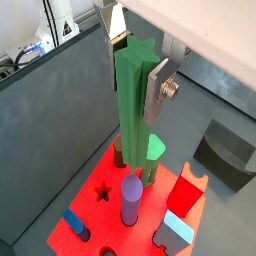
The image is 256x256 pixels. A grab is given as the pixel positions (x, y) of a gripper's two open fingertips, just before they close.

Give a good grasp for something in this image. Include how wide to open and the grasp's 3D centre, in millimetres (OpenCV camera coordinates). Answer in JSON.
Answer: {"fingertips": [[115, 197], [147, 198]], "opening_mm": 53, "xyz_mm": [10, 85, 258]}

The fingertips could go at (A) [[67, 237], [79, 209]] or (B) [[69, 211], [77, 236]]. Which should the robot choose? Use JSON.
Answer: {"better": "A", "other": "finger_hits_object"}

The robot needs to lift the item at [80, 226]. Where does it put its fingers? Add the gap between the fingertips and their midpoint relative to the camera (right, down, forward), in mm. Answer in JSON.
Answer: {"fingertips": [[70, 241], [84, 215]], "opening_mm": 38, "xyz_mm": [-85, 134, 281]}

